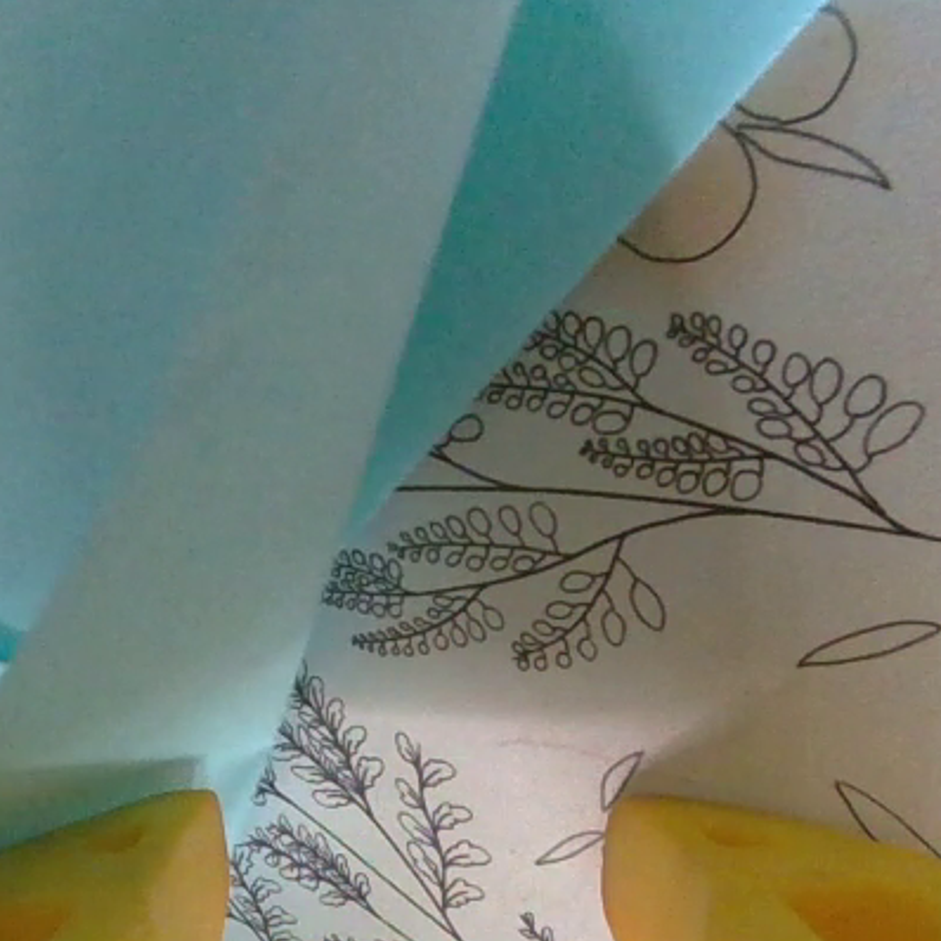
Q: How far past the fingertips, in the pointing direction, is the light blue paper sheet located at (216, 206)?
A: 1.3 cm.
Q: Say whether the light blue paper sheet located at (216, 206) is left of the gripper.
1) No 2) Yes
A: 2)
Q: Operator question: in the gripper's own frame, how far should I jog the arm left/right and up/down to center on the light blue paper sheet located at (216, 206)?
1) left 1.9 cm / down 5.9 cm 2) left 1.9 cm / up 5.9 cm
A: 2)
